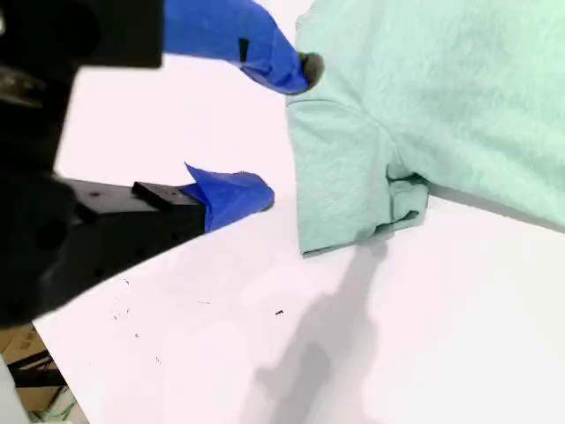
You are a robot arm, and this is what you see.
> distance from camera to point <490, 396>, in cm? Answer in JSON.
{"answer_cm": 13.2}
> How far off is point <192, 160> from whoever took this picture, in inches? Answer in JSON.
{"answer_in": 10.3}
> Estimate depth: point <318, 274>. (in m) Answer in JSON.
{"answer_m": 0.182}
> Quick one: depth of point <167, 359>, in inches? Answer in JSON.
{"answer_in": 9.0}
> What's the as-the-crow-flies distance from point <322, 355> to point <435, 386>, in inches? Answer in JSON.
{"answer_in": 1.9}
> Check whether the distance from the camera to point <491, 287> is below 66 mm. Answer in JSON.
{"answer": false}
